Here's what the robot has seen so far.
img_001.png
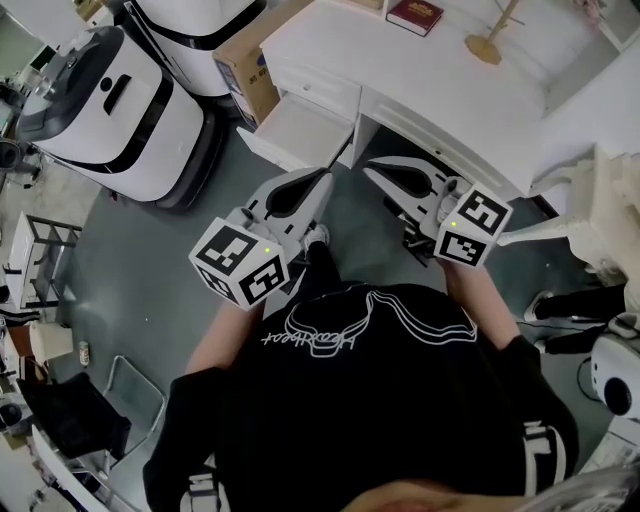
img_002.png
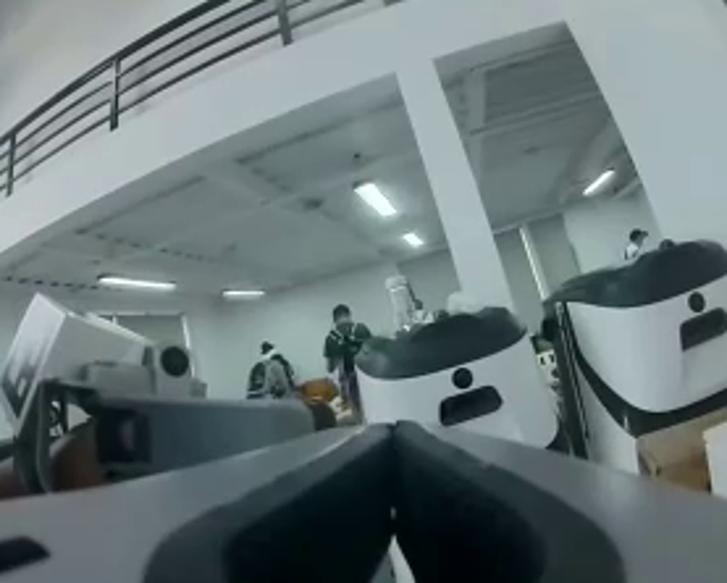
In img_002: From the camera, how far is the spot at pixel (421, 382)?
The distance between the lens and the spot at pixel (421, 382) is 1.02 m.
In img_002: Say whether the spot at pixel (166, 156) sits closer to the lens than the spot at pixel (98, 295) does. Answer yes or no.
yes
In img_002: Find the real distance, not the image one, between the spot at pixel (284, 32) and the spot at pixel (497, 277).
The distance of the spot at pixel (284, 32) from the spot at pixel (497, 277) is about 2.02 m.
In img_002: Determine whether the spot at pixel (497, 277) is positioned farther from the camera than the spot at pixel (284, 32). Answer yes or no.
no
